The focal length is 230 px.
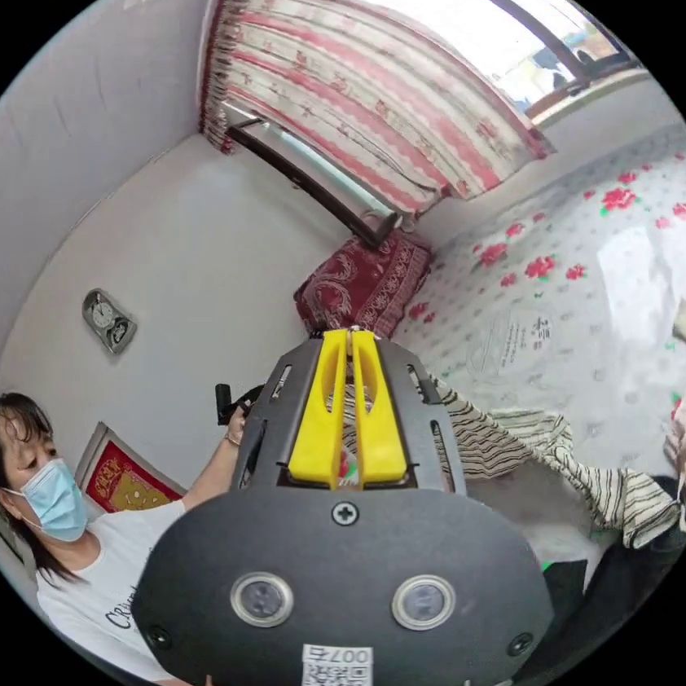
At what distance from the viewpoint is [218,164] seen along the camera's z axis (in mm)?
1793

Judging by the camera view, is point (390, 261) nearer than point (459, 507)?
No

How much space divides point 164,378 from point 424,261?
93.80 inches

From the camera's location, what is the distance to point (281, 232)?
203.0 cm

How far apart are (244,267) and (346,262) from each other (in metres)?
0.939

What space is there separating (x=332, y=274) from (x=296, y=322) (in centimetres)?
58.7

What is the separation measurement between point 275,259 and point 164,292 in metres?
1.053

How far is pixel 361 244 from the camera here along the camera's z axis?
177.3 centimetres

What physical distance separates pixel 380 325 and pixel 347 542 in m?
1.665

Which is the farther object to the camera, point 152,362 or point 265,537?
point 152,362

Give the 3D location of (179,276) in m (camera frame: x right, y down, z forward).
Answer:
(-1.428, -0.575, 1.659)

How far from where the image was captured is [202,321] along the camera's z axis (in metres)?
1.731

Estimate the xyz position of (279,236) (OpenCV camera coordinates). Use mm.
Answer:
(-613, -1020, 2022)

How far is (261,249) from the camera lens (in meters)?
1.959

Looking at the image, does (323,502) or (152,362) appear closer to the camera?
(323,502)

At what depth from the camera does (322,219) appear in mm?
2154

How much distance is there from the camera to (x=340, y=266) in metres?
1.723

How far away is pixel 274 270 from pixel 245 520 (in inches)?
85.47

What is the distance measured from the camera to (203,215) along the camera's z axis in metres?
1.750

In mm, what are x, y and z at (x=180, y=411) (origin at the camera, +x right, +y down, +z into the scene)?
(-1333, 567, 1566)

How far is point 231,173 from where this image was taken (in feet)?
6.067
